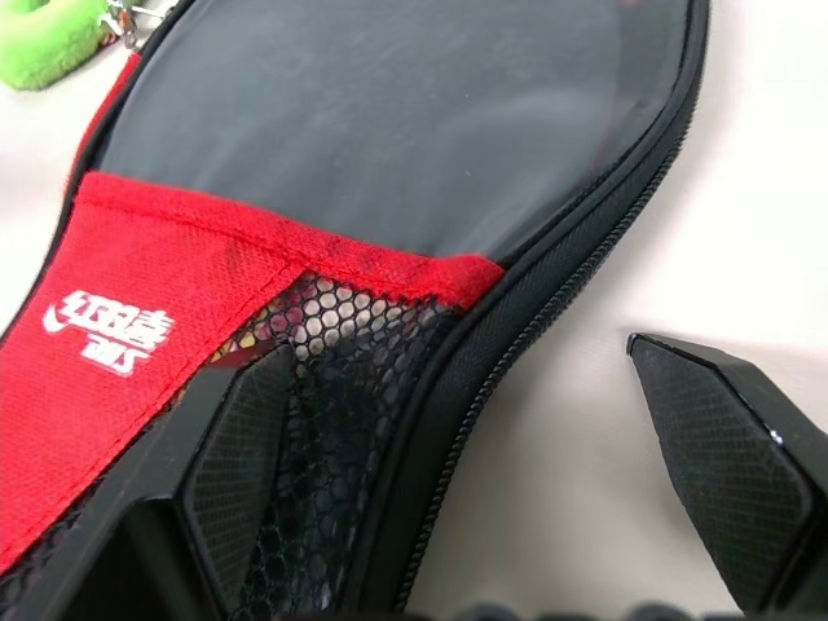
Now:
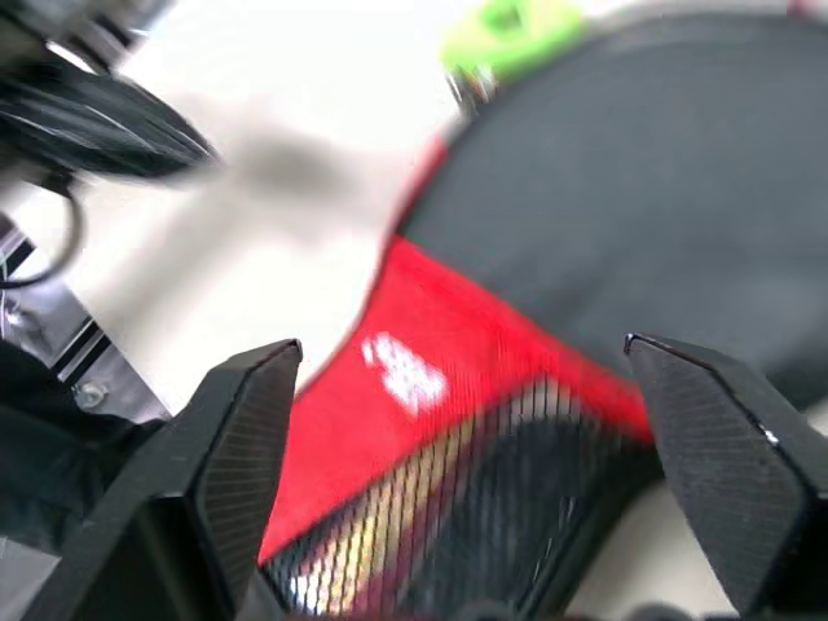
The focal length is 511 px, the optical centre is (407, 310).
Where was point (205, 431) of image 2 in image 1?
on the gripper
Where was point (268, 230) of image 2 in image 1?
out of view
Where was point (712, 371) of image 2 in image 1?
on the gripper
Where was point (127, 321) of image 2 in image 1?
out of view
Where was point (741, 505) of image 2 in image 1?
on the gripper
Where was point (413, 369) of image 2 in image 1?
moved
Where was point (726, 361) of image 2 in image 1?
on the gripper
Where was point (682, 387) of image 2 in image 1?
on the gripper
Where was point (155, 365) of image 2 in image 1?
out of view
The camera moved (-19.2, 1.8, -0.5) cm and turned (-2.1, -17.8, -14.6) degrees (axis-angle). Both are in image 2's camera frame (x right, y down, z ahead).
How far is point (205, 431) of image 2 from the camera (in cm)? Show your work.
Match in image 1: it moves with the camera, so can't triangulate
Depth by eye ≈ 6.6 cm
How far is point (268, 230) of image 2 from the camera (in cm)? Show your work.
Match in image 1: out of view, so can't triangulate
Depth by eye ≈ 29.4 cm
